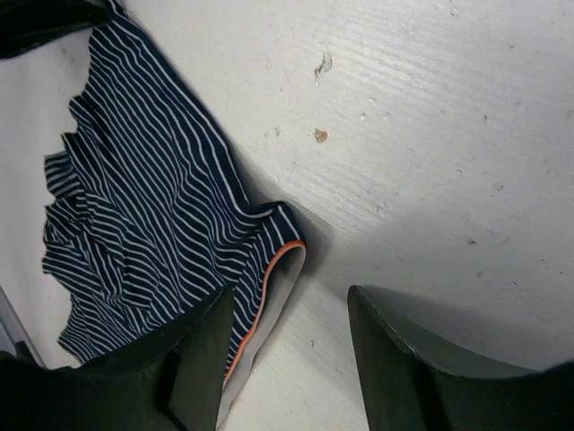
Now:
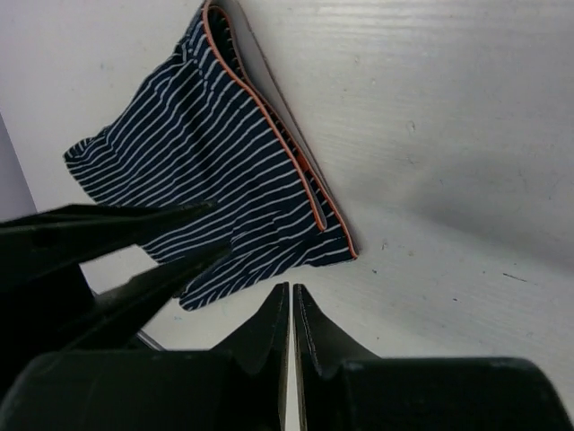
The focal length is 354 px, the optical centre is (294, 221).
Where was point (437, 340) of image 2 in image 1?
out of view
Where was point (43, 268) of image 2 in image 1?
out of view
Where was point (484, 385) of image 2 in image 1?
on the gripper
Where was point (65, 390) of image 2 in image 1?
on the gripper
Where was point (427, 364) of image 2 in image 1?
on the gripper
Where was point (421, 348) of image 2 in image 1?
out of view
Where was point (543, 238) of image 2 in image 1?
out of view
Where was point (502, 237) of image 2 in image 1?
out of view
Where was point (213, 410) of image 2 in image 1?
on the gripper
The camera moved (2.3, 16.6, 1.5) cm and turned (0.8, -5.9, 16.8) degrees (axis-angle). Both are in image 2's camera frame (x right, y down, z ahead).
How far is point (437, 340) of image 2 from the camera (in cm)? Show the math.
Match in image 1: out of view, so can't triangulate
Depth ≈ 19.9 cm
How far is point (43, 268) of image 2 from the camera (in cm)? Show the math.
Match in image 1: out of view, so can't triangulate
Depth ≈ 12.8 cm
